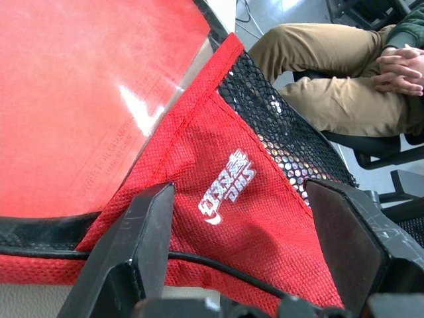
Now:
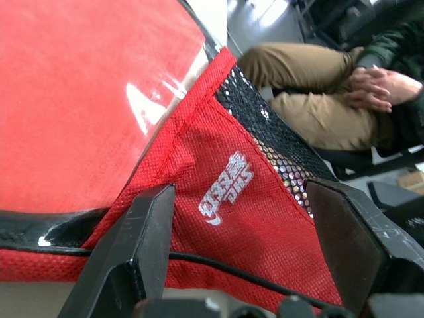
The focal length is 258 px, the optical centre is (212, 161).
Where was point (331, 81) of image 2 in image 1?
[357, 63]
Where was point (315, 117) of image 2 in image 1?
[337, 102]
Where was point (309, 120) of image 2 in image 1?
[331, 105]
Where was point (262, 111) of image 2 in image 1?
moved
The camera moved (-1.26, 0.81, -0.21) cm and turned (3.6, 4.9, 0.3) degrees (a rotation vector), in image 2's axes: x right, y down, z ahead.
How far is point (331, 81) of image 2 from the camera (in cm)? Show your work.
Same point in image 1: (357, 63)
Lens distortion: small
Without the rotation = (357, 63) rotated by (-3.6, -4.9, -0.3) degrees = (326, 84)
Parallax in x = 326 − 331 = -5 px, too small to triangulate
Depth by eye ≈ 78.9 cm
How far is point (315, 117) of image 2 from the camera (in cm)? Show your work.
Same point in image 1: (337, 102)
Lens distortion: small
Without the rotation = (337, 102) rotated by (-3.6, -4.9, -0.3) degrees = (309, 120)
Parallax in x = 309 − 315 = -6 px, too small to triangulate
Depth by eye ≈ 66.7 cm
